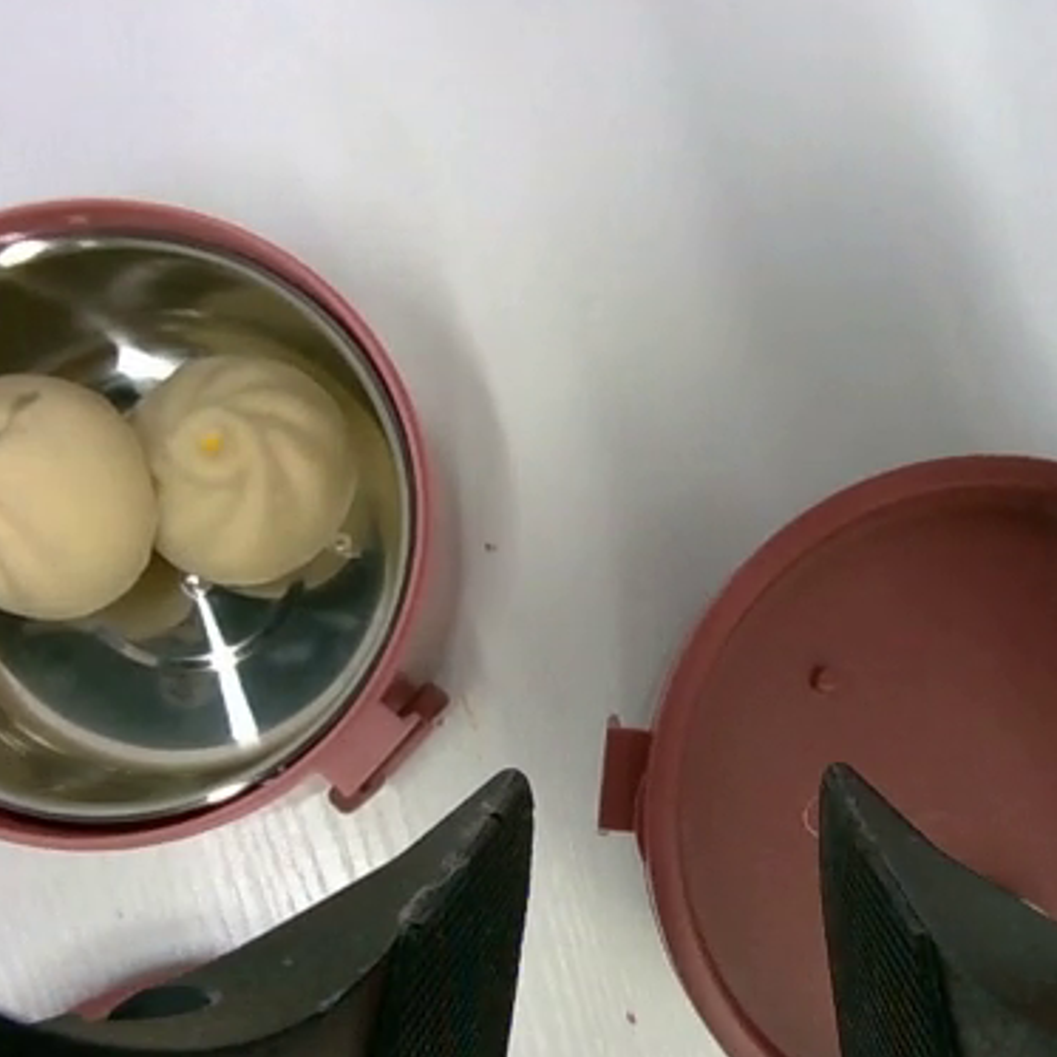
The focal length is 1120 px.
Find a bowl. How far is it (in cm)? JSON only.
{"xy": [140, 721], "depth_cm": 29.3}
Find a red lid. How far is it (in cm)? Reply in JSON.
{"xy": [990, 633], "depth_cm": 23.1}
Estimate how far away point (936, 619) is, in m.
0.230
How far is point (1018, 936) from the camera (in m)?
0.088
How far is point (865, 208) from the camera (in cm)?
32.9
